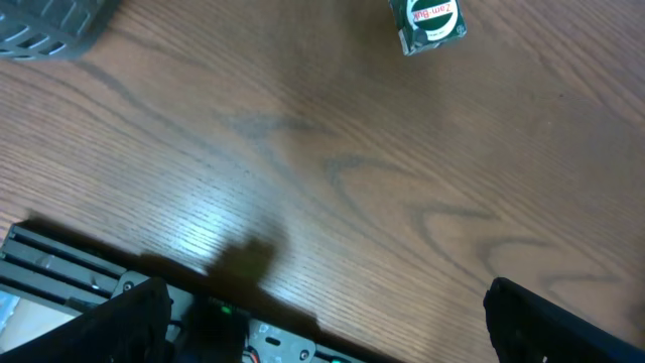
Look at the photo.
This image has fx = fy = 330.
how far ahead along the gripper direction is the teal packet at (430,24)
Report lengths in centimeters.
28.8 cm
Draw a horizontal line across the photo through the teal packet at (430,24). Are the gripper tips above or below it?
below
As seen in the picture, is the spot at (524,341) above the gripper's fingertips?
no
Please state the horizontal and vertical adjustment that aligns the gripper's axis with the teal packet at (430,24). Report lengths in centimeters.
right: 10.6 cm, then up: 7.0 cm
